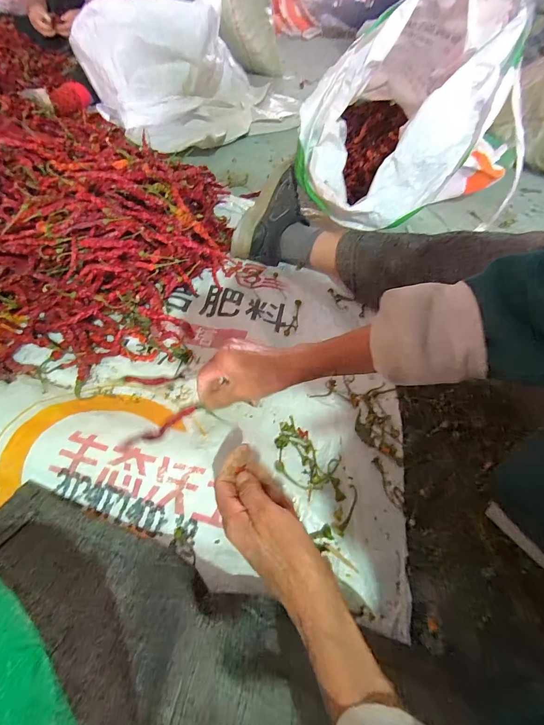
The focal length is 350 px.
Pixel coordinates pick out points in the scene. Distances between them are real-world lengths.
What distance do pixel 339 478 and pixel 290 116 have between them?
115.4 centimetres

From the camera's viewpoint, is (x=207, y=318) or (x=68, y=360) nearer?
(x=68, y=360)

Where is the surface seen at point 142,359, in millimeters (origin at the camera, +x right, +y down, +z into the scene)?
(-179, -8, 456)

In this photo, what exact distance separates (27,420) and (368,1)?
2.854 metres

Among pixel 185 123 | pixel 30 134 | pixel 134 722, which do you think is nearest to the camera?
pixel 134 722

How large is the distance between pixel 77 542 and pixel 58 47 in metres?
1.559

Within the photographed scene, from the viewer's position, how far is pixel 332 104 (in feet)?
1.754

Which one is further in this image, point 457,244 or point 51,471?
point 457,244

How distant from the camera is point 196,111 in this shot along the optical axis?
2.910ft

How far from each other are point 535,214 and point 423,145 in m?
0.507

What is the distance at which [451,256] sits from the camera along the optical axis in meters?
0.454

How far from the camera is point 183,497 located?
372 mm

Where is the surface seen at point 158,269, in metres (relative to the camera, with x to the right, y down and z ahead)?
(-0.181, -0.149, 0.511)

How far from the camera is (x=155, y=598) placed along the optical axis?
29.3 cm

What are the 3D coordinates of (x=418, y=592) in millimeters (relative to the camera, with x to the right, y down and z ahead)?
(130, 206, 372)

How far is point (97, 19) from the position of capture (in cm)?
70.7

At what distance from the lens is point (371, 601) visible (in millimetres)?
347

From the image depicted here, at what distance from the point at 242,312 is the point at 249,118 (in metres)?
0.778

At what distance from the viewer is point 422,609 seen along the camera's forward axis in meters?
0.365

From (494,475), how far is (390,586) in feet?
0.526

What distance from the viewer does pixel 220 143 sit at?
845mm

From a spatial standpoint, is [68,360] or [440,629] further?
[68,360]

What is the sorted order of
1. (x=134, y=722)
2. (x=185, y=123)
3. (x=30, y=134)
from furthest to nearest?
1. (x=185, y=123)
2. (x=30, y=134)
3. (x=134, y=722)
